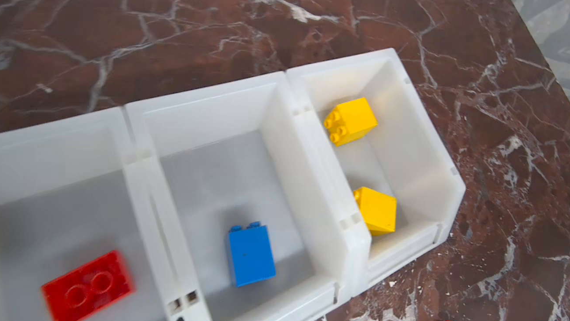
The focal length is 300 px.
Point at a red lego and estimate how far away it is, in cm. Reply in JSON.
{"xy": [87, 290], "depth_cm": 20.4}
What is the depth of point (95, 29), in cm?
28.6
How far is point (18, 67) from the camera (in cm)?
25.5
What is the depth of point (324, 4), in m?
0.390
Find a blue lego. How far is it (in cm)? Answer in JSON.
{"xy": [251, 256], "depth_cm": 23.1}
